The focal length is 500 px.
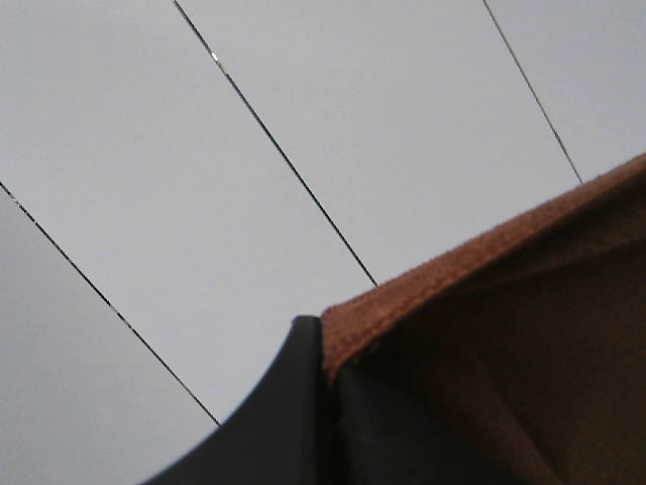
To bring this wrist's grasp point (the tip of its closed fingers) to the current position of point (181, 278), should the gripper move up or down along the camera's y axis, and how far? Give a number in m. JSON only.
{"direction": "down", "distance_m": 0.060}

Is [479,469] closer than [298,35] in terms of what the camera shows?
Yes

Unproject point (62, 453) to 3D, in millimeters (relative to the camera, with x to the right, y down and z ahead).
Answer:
(-409, 367, 795)

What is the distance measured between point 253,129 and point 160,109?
132 mm

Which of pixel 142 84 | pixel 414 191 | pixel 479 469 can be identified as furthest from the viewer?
pixel 414 191

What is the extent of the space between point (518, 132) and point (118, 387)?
759 mm

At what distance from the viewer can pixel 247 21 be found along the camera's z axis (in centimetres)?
69.0

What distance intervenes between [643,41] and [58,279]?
965 millimetres

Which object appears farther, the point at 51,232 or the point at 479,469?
the point at 51,232

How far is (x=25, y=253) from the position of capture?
0.721 metres

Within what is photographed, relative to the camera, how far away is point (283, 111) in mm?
742

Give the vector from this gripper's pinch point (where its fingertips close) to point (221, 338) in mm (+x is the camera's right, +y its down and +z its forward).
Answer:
(-169, 169, 727)

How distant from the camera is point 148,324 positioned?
0.804 m

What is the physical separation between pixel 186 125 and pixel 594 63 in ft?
2.099

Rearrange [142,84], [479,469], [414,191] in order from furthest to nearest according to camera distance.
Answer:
[414,191] > [142,84] > [479,469]

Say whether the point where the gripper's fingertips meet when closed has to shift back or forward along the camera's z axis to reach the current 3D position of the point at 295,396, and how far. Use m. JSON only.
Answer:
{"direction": "back", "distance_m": 0.039}

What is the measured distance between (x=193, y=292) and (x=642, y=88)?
2.638 ft

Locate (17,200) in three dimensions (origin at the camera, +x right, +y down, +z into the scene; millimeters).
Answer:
(-435, -29, 721)

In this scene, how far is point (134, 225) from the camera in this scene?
75.2 centimetres

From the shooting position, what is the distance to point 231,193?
0.763 meters

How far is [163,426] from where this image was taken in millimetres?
817

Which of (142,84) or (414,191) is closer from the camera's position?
(142,84)

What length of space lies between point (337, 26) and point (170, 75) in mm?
245

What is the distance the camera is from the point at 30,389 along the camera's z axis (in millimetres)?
765

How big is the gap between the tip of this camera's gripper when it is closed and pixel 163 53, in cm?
65.6

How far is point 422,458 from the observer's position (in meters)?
0.064

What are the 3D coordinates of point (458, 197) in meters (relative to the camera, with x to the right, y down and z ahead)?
(0.233, -0.039, 0.844)
